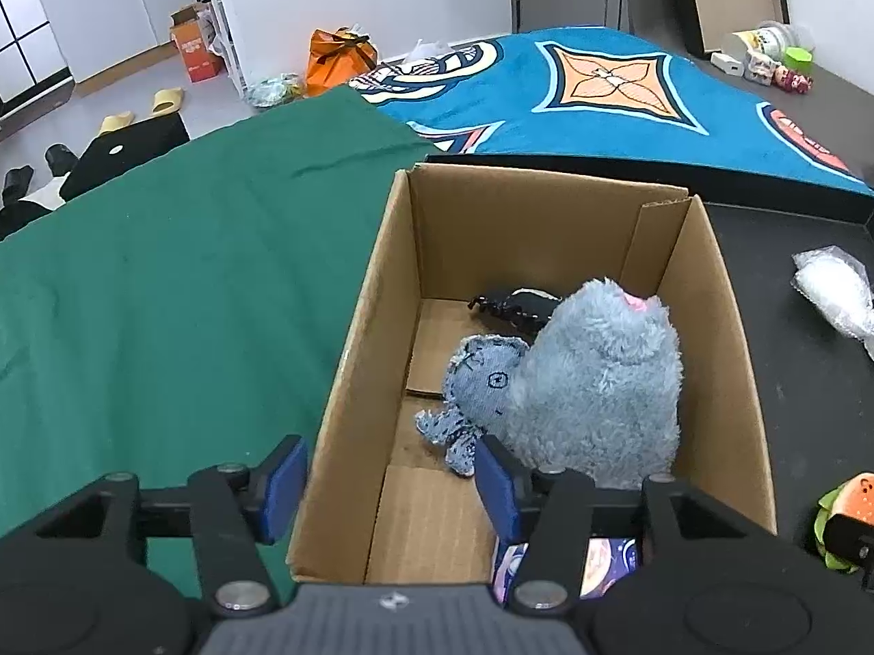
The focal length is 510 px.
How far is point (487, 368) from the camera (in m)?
0.225
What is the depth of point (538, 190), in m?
0.226
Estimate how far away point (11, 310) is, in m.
0.382
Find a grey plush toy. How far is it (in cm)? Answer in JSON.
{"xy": [483, 364], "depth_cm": 22.6}
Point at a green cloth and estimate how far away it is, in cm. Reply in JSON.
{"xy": [160, 327], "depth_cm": 33.6}
